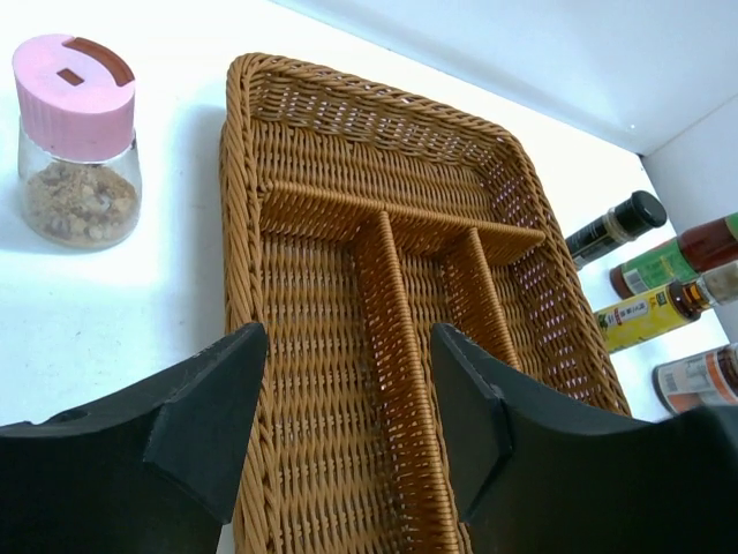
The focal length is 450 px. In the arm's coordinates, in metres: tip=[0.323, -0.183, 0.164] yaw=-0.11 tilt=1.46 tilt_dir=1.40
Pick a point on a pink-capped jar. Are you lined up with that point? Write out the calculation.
Pink-capped jar: pixel (77, 155)
Going straight down, the gripper lands at: (233, 430)
Error right in the image ~ -0.107 m
Error up in the image ~ 0.096 m
Image right, in the arm's axes = (cos(yaw), sin(yaw)) = (cos(-0.11), sin(-0.11)) = (0.994, -0.110)
Image up, in the arm's axes = (-sin(yaw), cos(yaw)) = (0.110, 0.994)
Move = error right * image right + error up * image up = -0.107 * (0.994, -0.110) + 0.096 * (0.110, 0.994) = (-0.096, 0.107) m
Goal = tip + move = (0.323, -0.183) + (-0.096, 0.107) = (0.227, -0.076) m
Length of the move = sqrt((-0.096)**2 + 0.107**2) = 0.144 m
Lined up (within 0.02 m)? 0.144 >= 0.02, so no
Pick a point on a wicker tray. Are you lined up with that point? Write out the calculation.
Wicker tray: pixel (388, 214)
Going straight down, the gripper lands at: (233, 430)
Error right in the image ~ 0.073 m
Error up in the image ~ 0.144 m
Image right, in the arm's axes = (cos(yaw), sin(yaw)) = (cos(-0.11), sin(-0.11)) = (0.994, -0.110)
Image up, in the arm's axes = (-sin(yaw), cos(yaw)) = (0.110, 0.994)
Move = error right * image right + error up * image up = 0.073 * (0.994, -0.110) + 0.144 * (0.110, 0.994) = (0.088, 0.135) m
Goal = tip + move = (0.323, -0.183) + (0.088, 0.135) = (0.411, -0.048) m
Length of the move = sqrt(0.088**2 + 0.135**2) = 0.161 m
Lined up (within 0.02 m)? 0.161 >= 0.02, so no
